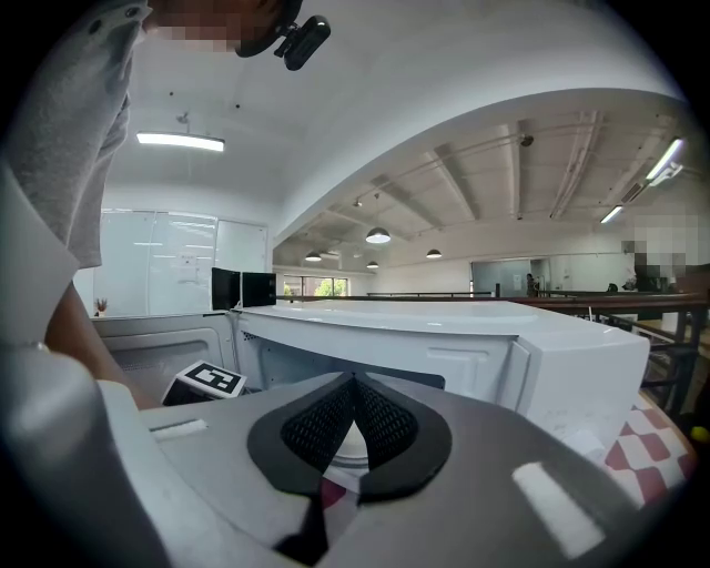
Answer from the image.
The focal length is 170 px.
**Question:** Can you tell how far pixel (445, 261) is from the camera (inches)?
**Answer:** 182.2 inches

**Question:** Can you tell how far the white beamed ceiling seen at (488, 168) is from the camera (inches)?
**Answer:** 100.5 inches

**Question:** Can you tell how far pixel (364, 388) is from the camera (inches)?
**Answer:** 3.7 inches

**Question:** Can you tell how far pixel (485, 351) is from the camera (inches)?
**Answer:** 3.3 inches

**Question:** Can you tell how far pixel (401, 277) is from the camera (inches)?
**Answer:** 204.4 inches

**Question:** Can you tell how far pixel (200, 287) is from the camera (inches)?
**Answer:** 87.4 inches

